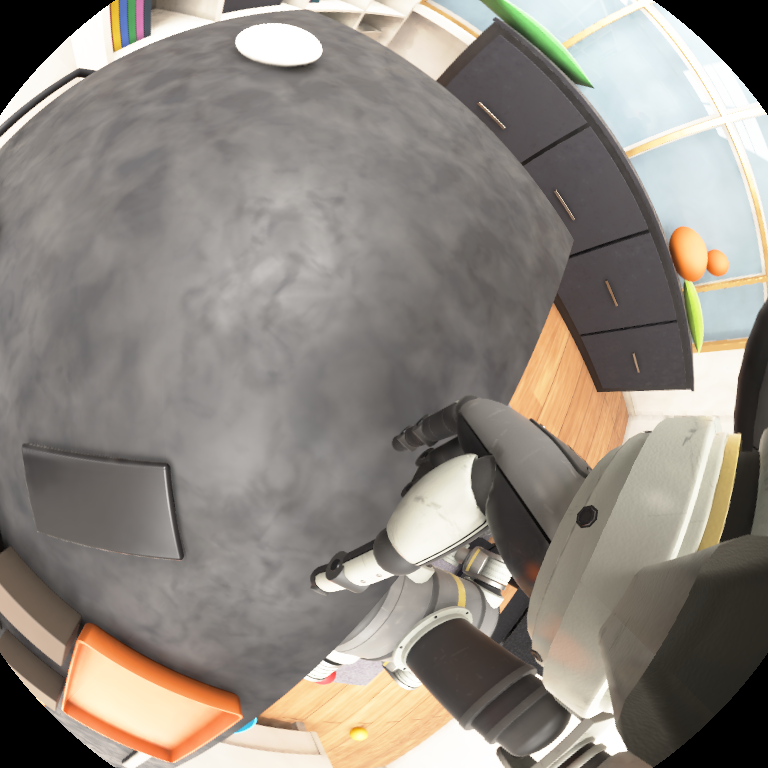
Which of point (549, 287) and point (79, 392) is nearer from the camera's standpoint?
point (79, 392)

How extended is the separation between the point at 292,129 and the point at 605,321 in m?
1.900

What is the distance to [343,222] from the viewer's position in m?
0.193

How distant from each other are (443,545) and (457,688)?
48.0 cm

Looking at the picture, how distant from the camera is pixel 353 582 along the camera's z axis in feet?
0.287

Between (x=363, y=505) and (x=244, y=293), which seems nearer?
(x=244, y=293)

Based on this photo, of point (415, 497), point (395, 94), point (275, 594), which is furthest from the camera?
point (395, 94)

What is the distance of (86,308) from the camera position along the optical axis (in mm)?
109

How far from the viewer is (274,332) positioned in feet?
0.560

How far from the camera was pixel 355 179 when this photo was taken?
0.198 m

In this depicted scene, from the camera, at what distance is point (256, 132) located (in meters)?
0.158

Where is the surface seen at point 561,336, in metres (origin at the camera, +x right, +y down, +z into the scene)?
(1.180, -0.316, 1.606)

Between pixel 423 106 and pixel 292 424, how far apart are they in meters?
0.414

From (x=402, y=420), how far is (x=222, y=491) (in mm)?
137

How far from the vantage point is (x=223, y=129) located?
0.145 m

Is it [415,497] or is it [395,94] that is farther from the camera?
[395,94]

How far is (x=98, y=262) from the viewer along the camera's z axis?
111 millimetres

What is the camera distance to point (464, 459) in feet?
0.251

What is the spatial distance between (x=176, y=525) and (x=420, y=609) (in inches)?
18.84

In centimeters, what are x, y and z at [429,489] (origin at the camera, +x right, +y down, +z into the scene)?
(1.3, 3.0, 7.5)

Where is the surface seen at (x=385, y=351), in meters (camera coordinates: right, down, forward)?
(0.001, -0.024, 0.205)

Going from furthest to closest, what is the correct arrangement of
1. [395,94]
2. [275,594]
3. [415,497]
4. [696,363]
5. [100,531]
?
[696,363], [395,94], [275,594], [100,531], [415,497]

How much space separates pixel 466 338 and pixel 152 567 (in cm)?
31.3
